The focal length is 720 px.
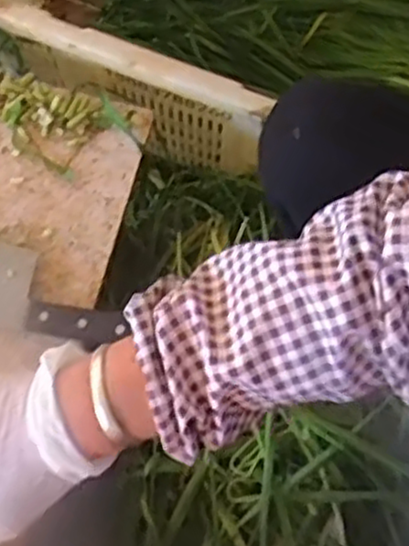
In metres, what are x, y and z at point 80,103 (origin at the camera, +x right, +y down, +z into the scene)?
(-0.116, -0.158, 0.660)

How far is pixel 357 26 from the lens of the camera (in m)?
0.90

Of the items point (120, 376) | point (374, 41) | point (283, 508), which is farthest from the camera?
point (374, 41)

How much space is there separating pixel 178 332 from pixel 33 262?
0.25 m

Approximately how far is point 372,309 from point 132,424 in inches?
6.25

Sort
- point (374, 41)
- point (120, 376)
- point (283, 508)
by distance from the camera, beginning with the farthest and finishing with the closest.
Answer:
point (374, 41), point (283, 508), point (120, 376)

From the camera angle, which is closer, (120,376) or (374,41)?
(120,376)

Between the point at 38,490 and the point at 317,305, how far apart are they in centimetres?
20.6

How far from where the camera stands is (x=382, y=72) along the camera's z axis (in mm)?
900

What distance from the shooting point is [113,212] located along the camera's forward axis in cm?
65.0

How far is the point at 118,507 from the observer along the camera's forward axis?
0.62 metres

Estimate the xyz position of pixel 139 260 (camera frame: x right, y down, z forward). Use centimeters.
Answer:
(-7.1, -1.5, 79.5)

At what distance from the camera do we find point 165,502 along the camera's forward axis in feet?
2.01

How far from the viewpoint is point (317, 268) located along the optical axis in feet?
1.25

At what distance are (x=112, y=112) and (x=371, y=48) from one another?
0.41 m

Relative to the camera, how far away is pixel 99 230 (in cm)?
64.4

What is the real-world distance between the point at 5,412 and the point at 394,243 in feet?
0.85

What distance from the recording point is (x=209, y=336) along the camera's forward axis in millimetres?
405

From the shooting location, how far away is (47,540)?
2.090ft

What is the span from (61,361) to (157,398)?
3.60 inches

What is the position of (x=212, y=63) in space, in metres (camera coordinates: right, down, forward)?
(0.011, -0.275, 0.921)

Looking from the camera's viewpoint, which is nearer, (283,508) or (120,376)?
(120,376)
